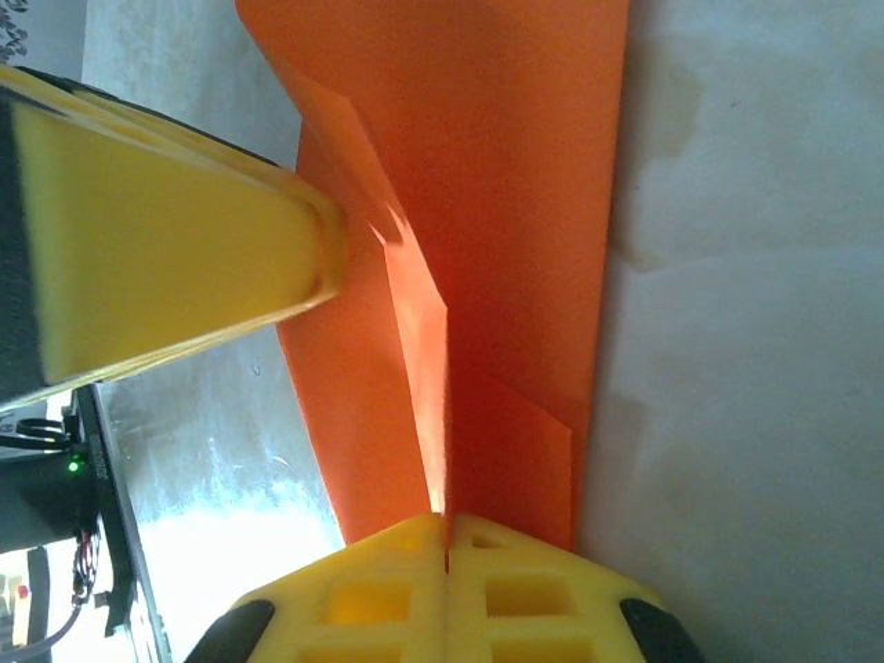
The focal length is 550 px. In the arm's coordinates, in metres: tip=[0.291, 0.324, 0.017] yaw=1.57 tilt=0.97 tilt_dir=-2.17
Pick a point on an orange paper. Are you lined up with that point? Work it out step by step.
Orange paper: at (462, 116)
Going straight down, the gripper lands at: (478, 533)
Gap right in the image ≈ 0.006 m (as if seen from straight overhead; perspective puts the point's pixel left of the landing spot)
Gap up in the image ≈ 0.072 m
Image right, in the arm's axes = (cos(yaw), sin(yaw)) = (cos(1.57), sin(1.57)) = (0.001, 1.000)
Image up, in the arm's axes = (-sin(yaw), cos(yaw)) = (-1.000, 0.001)
Move = gap right · image right + gap up · image up = 0.006 · (0.001, 1.000) + 0.072 · (-1.000, 0.001) = (-0.072, 0.006) m
Target = tip + move = (0.291, 0.324) + (-0.072, 0.006) = (0.219, 0.330) m
Distance to move = √((-0.072)² + 0.006²) = 0.072 m
Lined up (within 0.02 m)? 0.072 ≥ 0.02, so no
